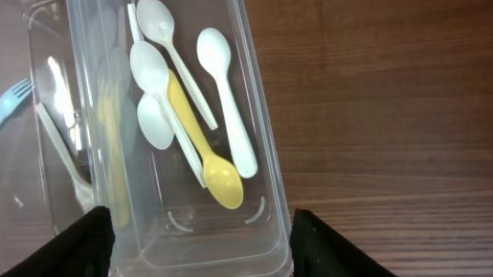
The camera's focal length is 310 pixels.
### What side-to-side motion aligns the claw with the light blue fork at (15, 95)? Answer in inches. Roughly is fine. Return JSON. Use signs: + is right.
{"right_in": -9}

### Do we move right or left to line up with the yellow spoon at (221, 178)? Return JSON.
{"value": "right"}

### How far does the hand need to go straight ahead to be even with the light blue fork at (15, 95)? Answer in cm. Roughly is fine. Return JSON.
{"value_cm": 27}

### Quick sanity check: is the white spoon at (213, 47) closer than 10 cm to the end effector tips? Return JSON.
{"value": false}

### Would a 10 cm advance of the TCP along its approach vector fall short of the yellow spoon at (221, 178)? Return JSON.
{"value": true}

